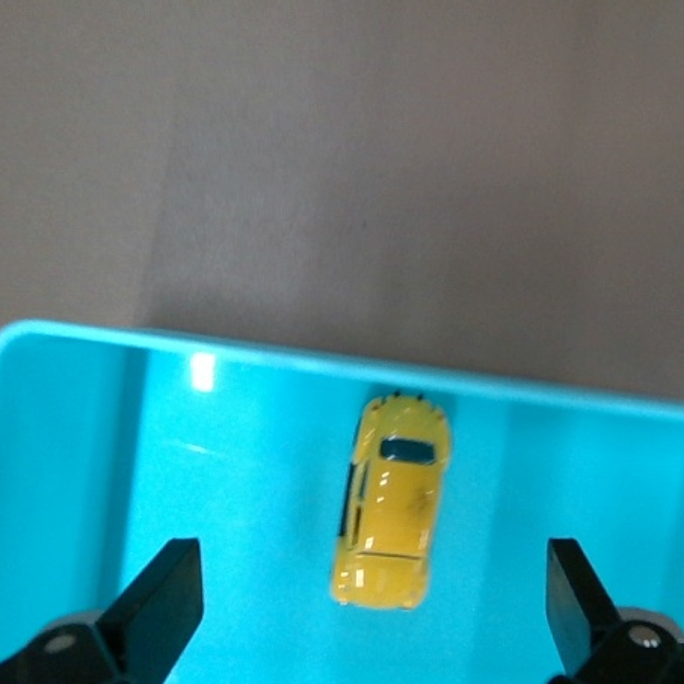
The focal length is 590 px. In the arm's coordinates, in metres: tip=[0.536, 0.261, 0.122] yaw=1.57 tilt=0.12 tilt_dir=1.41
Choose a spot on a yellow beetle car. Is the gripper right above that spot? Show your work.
Yellow beetle car: at (402, 443)
Spot straight below the gripper: (363, 444)
Offset right in the picture ≈ 0.017 m
Offset up in the picture ≈ 0.002 m
Picture right, in the arm's axes = (cos(yaw), sin(yaw)) = (cos(1.57), sin(1.57)) = (0.001, 1.000)
Picture up, in the arm's axes = (-sin(yaw), cos(yaw)) = (-1.000, 0.001)
Move = offset right × picture right + offset up × picture up = 0.017 × (0.001, 1.000) + 0.002 × (-1.000, 0.001) = (-0.002, 0.017) m
Target = tip + move = (0.536, 0.261) + (-0.002, 0.017) = (0.534, 0.278) m
Length of the move = √((-0.002)² + 0.017²) = 0.017 m
Lined up (within 0.02 m)? 0.017 < 0.02, so yes
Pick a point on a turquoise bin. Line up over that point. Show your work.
Turquoise bin: at (124, 441)
Spot straight below the gripper: (363, 444)
Offset right in the picture ≈ -0.113 m
Offset up in the picture ≈ -0.001 m
Picture right, in the arm's axes = (cos(yaw), sin(yaw)) = (cos(1.57), sin(1.57)) = (0.001, 1.000)
Picture up, in the arm's axes = (-sin(yaw), cos(yaw)) = (-1.000, 0.001)
Move = offset right × picture right + offset up × picture up = -0.113 × (0.001, 1.000) + (-0.001) × (-1.000, 0.001) = (0.001, -0.113) m
Target = tip + move = (0.536, 0.261) + (0.001, -0.113) = (0.537, 0.148) m
Length of the move = √(0.001² + (-0.113)²) = 0.113 m
Already lined up (within 0.02 m)? 0.113 ≥ 0.02, so no
